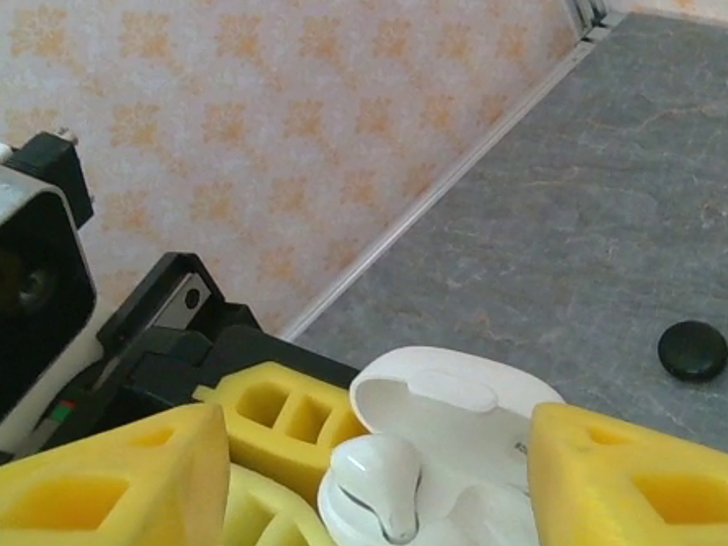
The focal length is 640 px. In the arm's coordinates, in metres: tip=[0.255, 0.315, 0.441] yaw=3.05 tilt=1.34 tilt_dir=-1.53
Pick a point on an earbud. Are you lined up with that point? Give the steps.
Earbud: pixel (375, 468)
Going straight down, the gripper lands at: (479, 522)
Offset right in the picture ≈ -0.014 m
Offset up in the picture ≈ 0.008 m
Picture right, in the arm's axes = (cos(yaw), sin(yaw)) = (cos(3.05), sin(3.05)) = (-0.996, 0.091)
Picture up, in the arm's axes = (-sin(yaw), cos(yaw)) = (-0.091, -0.996)
Move = offset right × picture right + offset up × picture up = -0.014 × (-0.996, 0.091) + 0.008 × (-0.091, -0.996) = (0.013, -0.009) m
Target = tip + move = (0.255, 0.315) + (0.013, -0.009) = (0.268, 0.306) m
Length of the move = √(0.013² + (-0.009)²) = 0.016 m
Lined up (within 0.02 m)? 0.016 < 0.02, so yes
